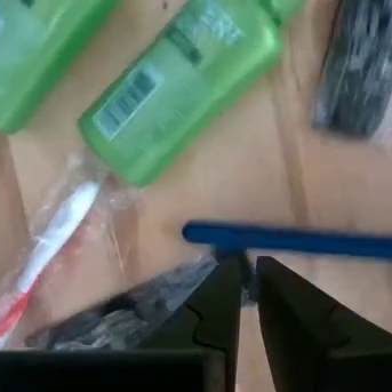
How far away along the pointing direction is the blue razor at (x=336, y=242) from the gripper fingertips?
0.032 m

does the gripper's pointing line pass within 0.05 m of the blue razor at (x=336, y=242)
Yes

